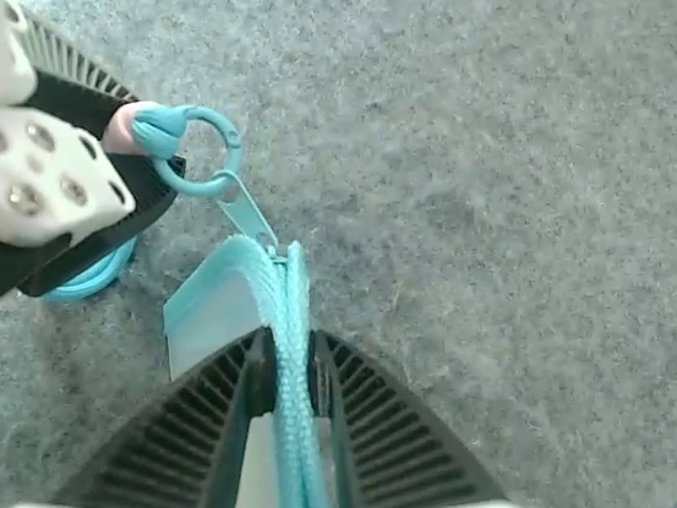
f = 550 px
> Which would the camera see as farther away: the point at (418, 152) or the teal pouch at (223, 301)?
A. the teal pouch at (223, 301) B. the point at (418, 152)
B
> Can you estimate how far the point at (399, 501) is from the point at (613, 311)?
A. 40.9 cm B. 22.0 cm
B
> what is distance of the point at (431, 466) to the camera
A. 8.9 cm B. 5.0 cm
A
> Which is the more distant of the point at (613, 311) and the point at (103, 174)?
A. the point at (613, 311) B. the point at (103, 174)
A
> What's the depth of the point at (399, 501) in this frame?
A. 8.2 cm B. 4.1 cm
A
> The point at (295, 103): less than 10 cm from camera?
A. No B. Yes
A
> Estimate the distance between the camera and the point at (601, 484).
A. 11.1 cm B. 52.2 cm C. 24.1 cm
C
